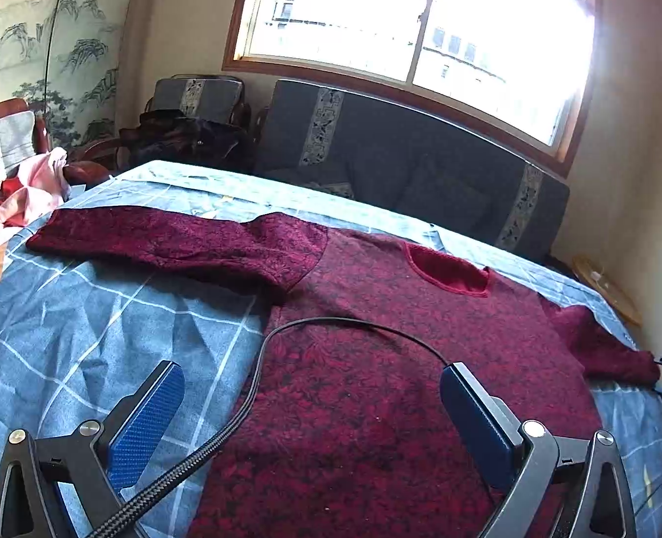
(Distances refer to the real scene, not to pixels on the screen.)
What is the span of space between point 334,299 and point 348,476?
18.5 cm

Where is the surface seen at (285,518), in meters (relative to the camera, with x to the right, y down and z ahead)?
(-0.025, 0.155, 0.139)

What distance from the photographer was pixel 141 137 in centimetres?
116.6

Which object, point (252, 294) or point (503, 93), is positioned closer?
point (252, 294)

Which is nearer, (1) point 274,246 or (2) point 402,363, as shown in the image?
(2) point 402,363

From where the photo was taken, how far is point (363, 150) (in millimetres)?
1291

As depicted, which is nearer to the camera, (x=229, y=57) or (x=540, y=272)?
(x=540, y=272)

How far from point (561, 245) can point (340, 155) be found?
139.6 centimetres

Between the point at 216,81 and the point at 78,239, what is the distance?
4.504 feet

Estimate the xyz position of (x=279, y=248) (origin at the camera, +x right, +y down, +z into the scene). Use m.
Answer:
(-0.063, -0.025, 0.363)

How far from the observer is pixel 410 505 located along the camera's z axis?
15.8 centimetres

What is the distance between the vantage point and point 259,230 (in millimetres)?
398

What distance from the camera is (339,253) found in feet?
1.324

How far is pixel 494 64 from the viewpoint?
124.3 cm

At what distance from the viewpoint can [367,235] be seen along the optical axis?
1.504 feet

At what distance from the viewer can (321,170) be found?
1.338 m

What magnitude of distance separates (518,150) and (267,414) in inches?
66.93

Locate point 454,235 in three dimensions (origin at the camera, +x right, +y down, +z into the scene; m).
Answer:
(0.273, -0.074, 0.626)

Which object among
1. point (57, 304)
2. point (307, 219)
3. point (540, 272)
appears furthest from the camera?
point (540, 272)

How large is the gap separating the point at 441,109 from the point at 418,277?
4.201 feet

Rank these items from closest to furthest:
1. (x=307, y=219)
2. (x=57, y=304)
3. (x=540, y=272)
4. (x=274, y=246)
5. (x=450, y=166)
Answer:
(x=57, y=304) → (x=274, y=246) → (x=307, y=219) → (x=540, y=272) → (x=450, y=166)

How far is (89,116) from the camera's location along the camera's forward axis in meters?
1.212

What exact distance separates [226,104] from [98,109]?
909 mm
